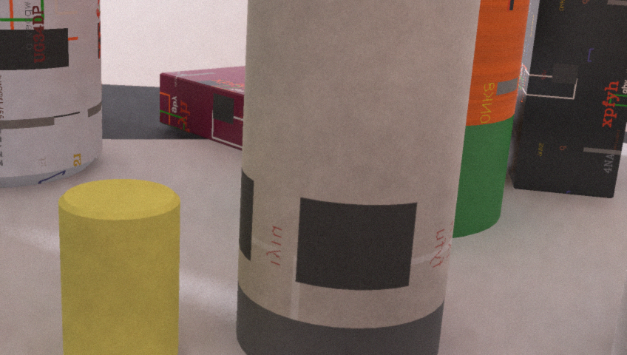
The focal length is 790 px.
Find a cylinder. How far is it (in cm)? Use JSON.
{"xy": [120, 268], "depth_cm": 16.4}
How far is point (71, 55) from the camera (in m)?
0.295
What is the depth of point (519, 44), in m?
0.272
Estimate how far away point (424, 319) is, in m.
0.181
